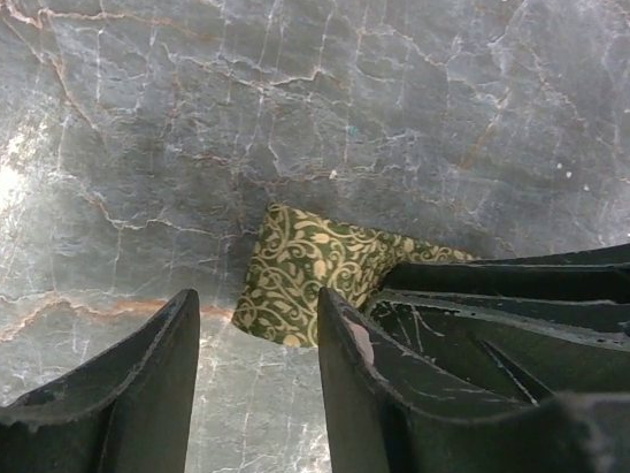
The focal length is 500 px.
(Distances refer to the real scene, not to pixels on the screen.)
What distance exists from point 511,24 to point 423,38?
0.044m

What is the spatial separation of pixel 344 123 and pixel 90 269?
108 millimetres

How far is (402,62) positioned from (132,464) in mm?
177

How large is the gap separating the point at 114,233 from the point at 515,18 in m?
0.186

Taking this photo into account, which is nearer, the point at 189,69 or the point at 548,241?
the point at 189,69

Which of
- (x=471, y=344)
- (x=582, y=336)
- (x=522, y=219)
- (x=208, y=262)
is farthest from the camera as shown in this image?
(x=522, y=219)

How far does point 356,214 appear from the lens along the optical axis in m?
0.202

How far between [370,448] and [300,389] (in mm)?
133

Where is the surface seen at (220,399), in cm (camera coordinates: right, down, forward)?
(-3.7, 6.4, 19.0)

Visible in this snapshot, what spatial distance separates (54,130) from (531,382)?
0.166m

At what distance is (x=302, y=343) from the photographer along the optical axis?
16.6cm

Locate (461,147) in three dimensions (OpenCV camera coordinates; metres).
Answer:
(0.061, -0.038, 0.218)

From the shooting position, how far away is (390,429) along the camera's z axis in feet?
0.213

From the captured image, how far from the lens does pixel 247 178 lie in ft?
0.596

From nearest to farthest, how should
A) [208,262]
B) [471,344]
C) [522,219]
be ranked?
[471,344] < [208,262] < [522,219]

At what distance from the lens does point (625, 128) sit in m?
0.255

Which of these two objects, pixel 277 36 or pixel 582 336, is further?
pixel 277 36

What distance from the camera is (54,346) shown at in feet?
0.532

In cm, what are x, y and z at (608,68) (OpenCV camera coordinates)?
(13.5, -7.8, 24.5)

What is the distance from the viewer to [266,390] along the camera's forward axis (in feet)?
0.649

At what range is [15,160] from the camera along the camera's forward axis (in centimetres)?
14.9

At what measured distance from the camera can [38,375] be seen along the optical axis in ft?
0.529
